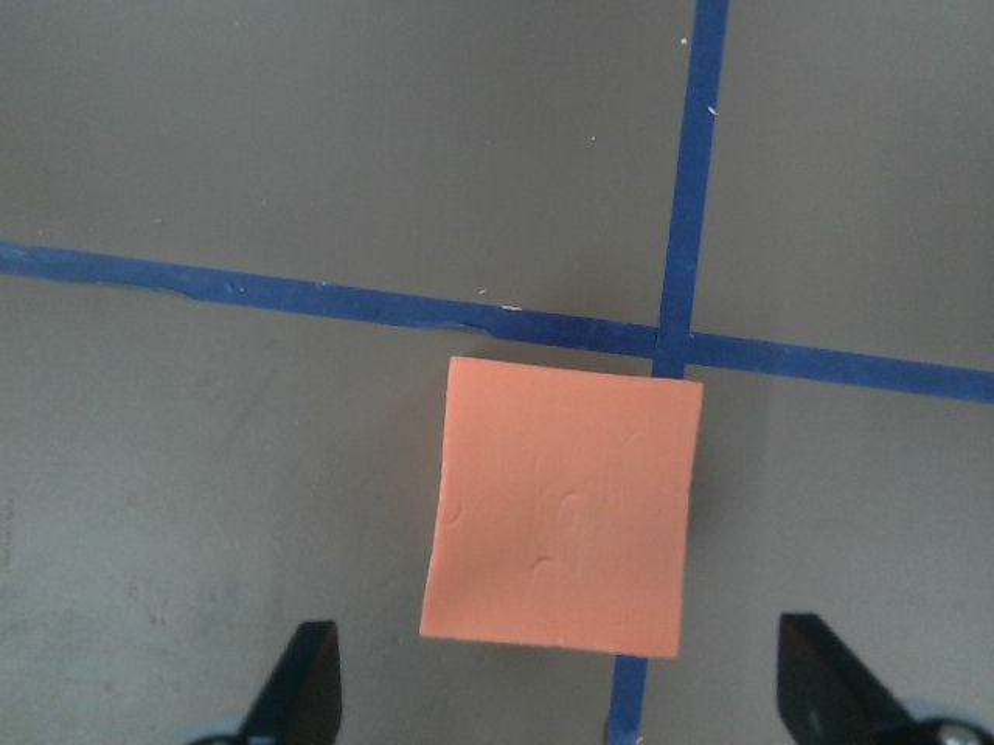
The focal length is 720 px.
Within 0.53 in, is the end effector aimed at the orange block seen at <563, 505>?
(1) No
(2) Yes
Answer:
(1) No
